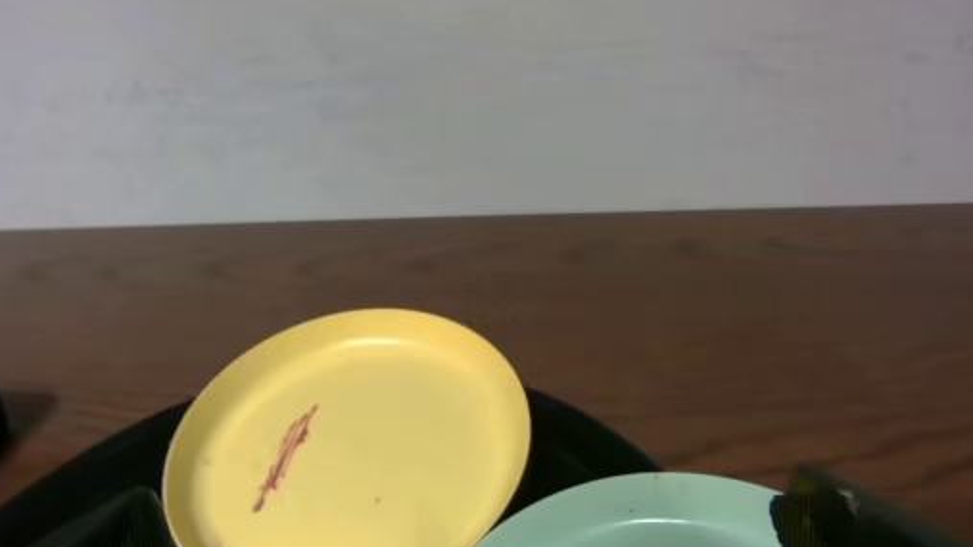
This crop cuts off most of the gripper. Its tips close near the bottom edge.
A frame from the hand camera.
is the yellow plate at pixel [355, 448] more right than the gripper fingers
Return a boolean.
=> false
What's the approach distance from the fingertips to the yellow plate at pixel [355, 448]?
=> 0.205m
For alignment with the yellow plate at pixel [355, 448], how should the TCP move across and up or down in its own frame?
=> left by 0.056m; down by 0.144m
